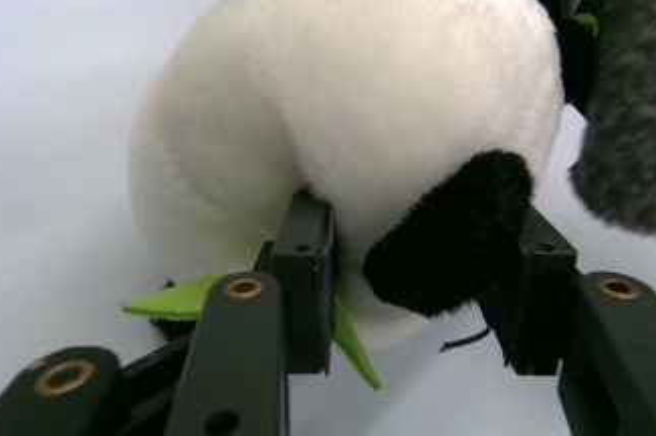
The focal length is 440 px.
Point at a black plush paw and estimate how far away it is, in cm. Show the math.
Pixel: (453, 241)
Endpoints: (424, 194), (491, 283)
Size in the image = √((491 - 424)² + (283 - 194)²) = 111 px
Real size ≈ 2.1 cm
Distance = focal length × real size / size in the image = 440 × 2.1 / 111 = 8.3 cm
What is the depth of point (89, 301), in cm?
14.3
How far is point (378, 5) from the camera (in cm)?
8.3
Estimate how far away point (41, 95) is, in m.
0.176
